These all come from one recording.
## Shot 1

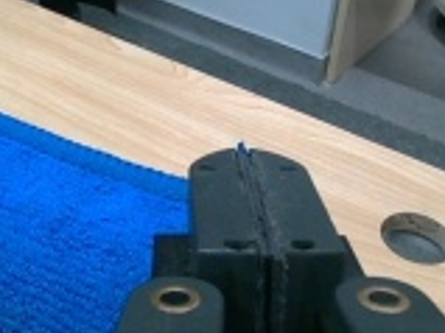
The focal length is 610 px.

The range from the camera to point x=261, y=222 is 89 millimetres.
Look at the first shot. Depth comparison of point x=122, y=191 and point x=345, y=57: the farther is point x=345, y=57.
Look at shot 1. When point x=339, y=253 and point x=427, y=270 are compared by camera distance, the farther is point x=427, y=270.
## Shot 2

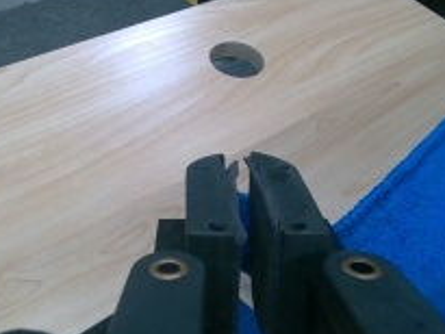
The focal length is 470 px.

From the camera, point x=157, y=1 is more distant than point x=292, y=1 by 981 millimetres.
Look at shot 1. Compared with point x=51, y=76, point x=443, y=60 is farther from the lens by 1311 millimetres.
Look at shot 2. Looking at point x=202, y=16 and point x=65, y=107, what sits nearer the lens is point x=65, y=107.
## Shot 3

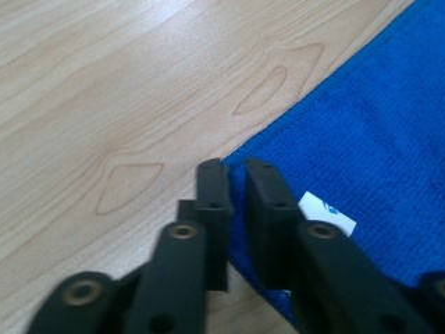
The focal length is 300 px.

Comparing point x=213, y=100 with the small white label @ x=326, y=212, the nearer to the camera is the small white label @ x=326, y=212.
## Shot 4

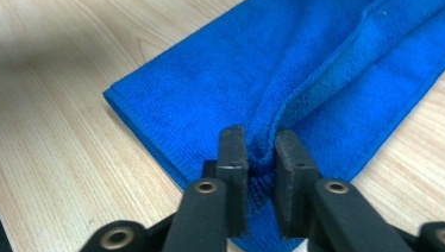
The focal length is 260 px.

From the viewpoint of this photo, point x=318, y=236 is 66 millimetres away.
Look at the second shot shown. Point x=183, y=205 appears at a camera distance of 315 millimetres.
